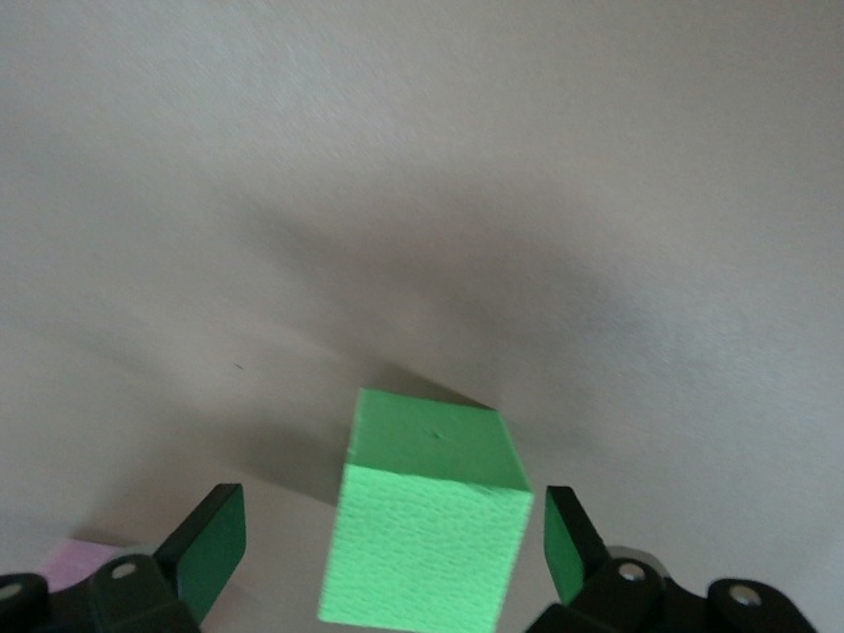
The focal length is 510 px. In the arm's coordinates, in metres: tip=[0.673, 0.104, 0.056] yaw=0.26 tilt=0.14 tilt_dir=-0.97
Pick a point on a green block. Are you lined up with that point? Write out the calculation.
Green block: at (435, 493)
Spot straight below the gripper: (394, 515)
Gap right in the picture ≈ 0.014 m
Gap up in the picture ≈ 0.007 m
Picture right, in the arm's axes = (cos(yaw), sin(yaw)) = (cos(0.26), sin(0.26)) = (0.966, 0.257)
Picture up, in the arm's axes = (-sin(yaw), cos(yaw)) = (-0.257, 0.966)
Move = gap right * picture right + gap up * picture up = 0.014 * (0.966, 0.257) + 0.007 * (-0.257, 0.966) = (0.012, 0.010) m
Goal = tip + move = (0.673, 0.104) + (0.012, 0.010) = (0.685, 0.114) m
Length of the move = sqrt(0.012^2 + 0.010^2) = 0.016 m
Lined up (within 0.02 m)? 0.016 < 0.02, so yes
